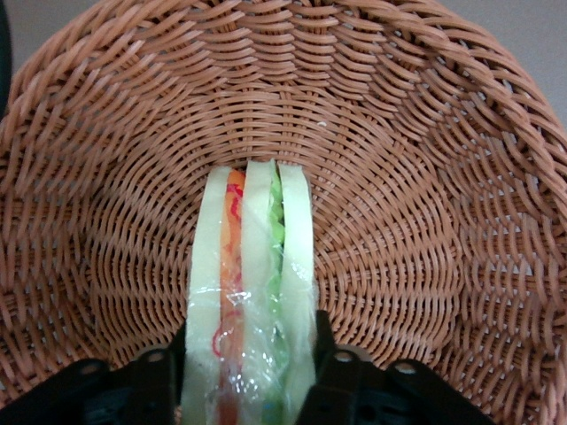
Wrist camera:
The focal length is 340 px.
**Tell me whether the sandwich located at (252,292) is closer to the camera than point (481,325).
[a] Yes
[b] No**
a

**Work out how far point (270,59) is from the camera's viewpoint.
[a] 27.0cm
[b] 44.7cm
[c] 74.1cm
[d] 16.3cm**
d

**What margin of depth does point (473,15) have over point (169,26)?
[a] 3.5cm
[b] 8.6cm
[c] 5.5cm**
a

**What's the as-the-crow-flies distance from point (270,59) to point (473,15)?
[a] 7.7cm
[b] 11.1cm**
b

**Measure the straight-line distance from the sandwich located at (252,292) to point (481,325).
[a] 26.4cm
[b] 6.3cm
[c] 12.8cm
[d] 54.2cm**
c

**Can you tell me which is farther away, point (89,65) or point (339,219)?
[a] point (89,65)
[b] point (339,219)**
b

